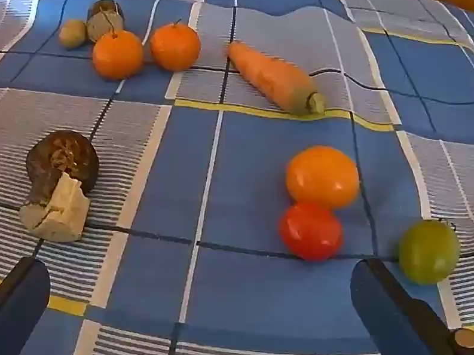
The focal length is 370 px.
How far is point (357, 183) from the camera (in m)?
0.178
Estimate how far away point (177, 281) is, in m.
0.161
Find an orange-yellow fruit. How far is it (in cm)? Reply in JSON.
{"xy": [323, 176], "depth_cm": 17.8}
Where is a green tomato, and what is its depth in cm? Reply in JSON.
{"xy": [429, 250], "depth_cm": 14.5}
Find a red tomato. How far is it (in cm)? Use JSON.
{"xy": [311, 231], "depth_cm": 16.2}
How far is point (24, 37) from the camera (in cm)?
32.2
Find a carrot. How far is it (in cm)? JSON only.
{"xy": [277, 79], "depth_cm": 24.4}
